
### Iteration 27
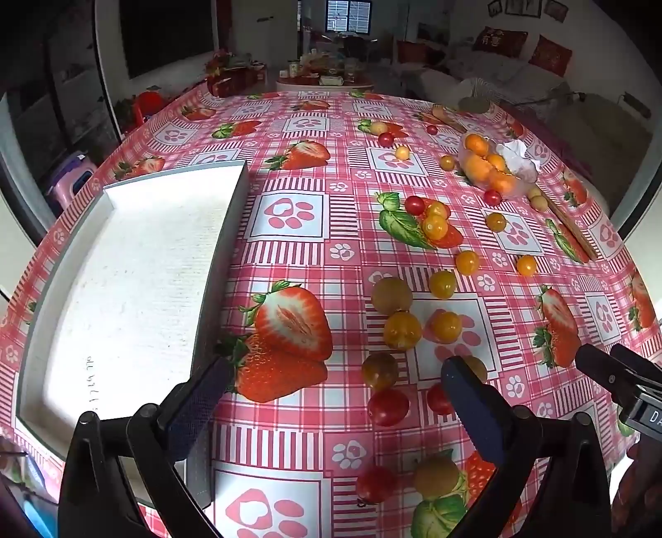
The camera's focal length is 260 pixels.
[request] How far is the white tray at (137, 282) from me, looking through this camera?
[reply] 0.18 metres, roughly.

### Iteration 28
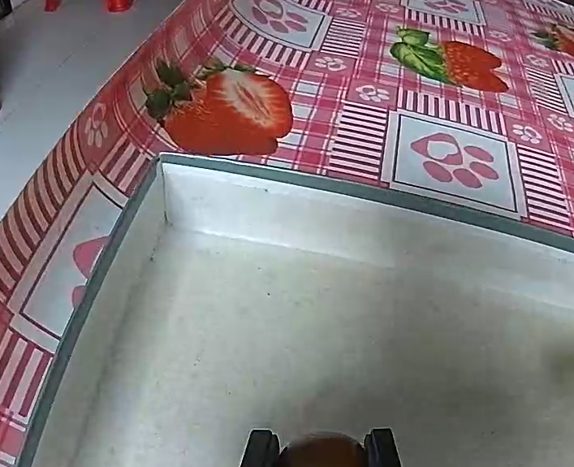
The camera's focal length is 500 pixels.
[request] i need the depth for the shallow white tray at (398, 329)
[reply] I'd say 0.18 metres.
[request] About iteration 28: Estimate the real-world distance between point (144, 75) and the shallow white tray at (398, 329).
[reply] My estimate is 0.16 metres.
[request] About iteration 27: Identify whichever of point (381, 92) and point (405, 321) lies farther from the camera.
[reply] That's point (381, 92).
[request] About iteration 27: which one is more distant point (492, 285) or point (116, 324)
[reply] Point (492, 285) is deeper.
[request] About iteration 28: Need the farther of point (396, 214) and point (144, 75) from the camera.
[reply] Probably point (144, 75).
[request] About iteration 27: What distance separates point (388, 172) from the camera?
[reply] It's about 0.29 metres away.
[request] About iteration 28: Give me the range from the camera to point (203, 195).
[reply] Looks like 0.19 metres.
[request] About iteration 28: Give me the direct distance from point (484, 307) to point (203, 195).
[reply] 0.12 metres or so.
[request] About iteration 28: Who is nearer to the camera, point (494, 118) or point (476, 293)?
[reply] The nearer one is point (476, 293).
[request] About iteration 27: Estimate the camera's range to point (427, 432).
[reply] 0.13 metres.
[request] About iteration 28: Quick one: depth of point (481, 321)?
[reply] It's roughly 0.18 metres from the lens.
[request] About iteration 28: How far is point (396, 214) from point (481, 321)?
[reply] The distance is about 0.05 metres.
